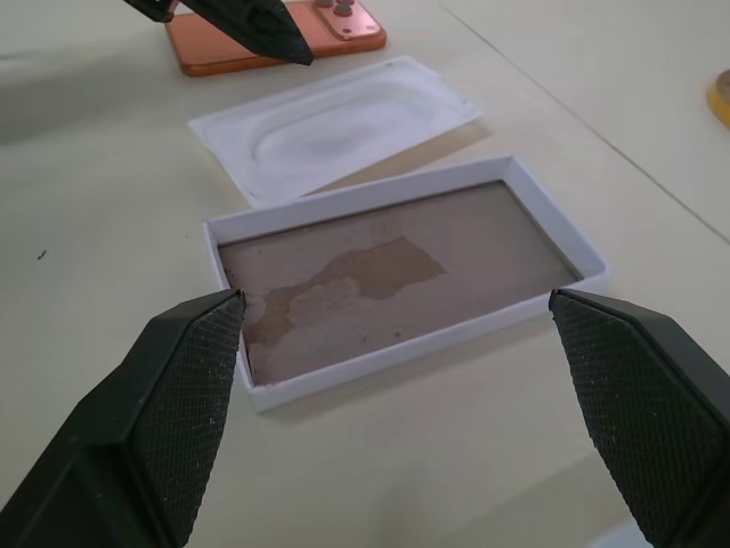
Find the distance between the point at (694,370) and the white box at (376,365). (Unit: millimeters) Answer in JSON. Answer: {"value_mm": 145}
The white box at (376,365) is further than the point at (408,509) by how much? (Unit: millimeters) Answer in JSON. Answer: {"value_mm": 34}
So which is further, the point at (446,506) or the point at (718,257)? Answer in JSON. Answer: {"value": "point at (718,257)"}
Give me the depth of the point at (406,486). (Unit: millimeters) Answer in JSON. Answer: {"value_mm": 170}
which is deeper the point at (343,17) or the point at (694,370)
Answer in JSON. Answer: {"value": "point at (343,17)"}
how about the point at (310,161), is it farther than 200 mm from the camera
Answer in JSON. Answer: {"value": true}
Determine the distance from the point at (718,257) to the point at (343,17). (Unit: millimeters) Answer in JSON. Answer: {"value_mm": 310}
